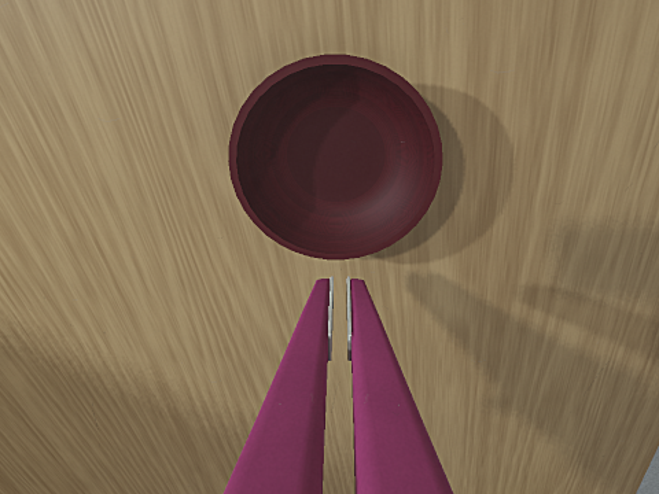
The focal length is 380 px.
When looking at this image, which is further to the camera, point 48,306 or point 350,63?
point 48,306

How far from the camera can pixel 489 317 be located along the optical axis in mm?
205

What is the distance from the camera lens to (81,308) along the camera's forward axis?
0.686 feet

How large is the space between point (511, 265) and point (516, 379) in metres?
0.085

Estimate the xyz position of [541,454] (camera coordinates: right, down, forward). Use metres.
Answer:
(0.149, 0.145, 0.269)

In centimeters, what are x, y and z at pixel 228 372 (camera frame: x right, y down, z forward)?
(-6.0, 7.5, 23.3)

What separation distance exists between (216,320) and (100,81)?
0.126 metres

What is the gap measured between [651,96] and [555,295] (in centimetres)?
10.0

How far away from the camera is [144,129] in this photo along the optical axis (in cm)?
15.7

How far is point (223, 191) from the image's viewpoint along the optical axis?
17.1cm

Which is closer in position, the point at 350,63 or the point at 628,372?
the point at 350,63

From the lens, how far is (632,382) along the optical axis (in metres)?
0.229

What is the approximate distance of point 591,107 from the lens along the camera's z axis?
0.481 feet

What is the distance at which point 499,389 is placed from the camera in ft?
0.770

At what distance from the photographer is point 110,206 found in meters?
0.176

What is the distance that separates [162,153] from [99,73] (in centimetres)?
3.6
